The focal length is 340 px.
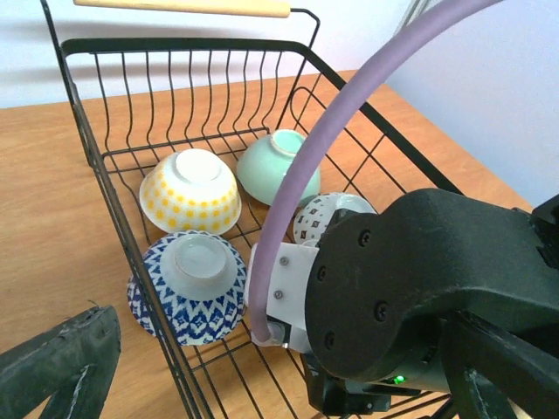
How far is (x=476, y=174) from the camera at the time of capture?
69.0cm

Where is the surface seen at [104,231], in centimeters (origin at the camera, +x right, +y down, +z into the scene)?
(-19.1, 2.8, 37.7)

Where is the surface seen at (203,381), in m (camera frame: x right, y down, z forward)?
(-0.066, 0.159, 0.309)

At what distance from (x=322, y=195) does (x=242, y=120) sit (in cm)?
23.7

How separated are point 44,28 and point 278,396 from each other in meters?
0.50

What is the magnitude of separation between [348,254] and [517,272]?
0.05 metres

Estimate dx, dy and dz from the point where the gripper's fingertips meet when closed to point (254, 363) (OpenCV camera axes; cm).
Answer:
(-2.2, 11.9, 23.7)

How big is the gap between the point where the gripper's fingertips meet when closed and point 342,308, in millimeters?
28

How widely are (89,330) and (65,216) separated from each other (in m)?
0.35

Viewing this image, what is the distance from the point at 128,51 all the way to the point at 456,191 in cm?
37.0

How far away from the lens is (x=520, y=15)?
2.120ft

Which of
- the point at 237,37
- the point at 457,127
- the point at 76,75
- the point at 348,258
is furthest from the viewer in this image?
the point at 457,127

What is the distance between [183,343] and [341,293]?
8.57 inches

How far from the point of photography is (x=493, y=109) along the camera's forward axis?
720 mm

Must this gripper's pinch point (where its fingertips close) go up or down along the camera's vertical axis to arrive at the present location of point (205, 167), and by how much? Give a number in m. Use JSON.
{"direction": "up", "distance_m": 0.079}

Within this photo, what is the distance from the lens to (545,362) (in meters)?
0.06

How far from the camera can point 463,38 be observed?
732 mm

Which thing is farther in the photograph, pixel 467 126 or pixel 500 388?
pixel 467 126

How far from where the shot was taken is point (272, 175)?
1.427 ft

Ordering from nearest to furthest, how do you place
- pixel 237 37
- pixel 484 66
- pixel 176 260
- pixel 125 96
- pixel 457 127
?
pixel 176 260, pixel 125 96, pixel 237 37, pixel 484 66, pixel 457 127

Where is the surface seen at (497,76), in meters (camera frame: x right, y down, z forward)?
(0.456, -0.270, 0.700)

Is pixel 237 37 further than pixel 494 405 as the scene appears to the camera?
Yes

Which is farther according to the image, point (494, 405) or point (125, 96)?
point (125, 96)

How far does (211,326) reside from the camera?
294 mm

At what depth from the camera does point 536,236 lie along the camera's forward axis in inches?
4.72

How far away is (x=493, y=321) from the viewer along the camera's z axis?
0.10 metres

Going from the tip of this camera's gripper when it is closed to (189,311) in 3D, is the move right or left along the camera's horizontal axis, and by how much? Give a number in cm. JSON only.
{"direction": "left", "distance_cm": 7.3}
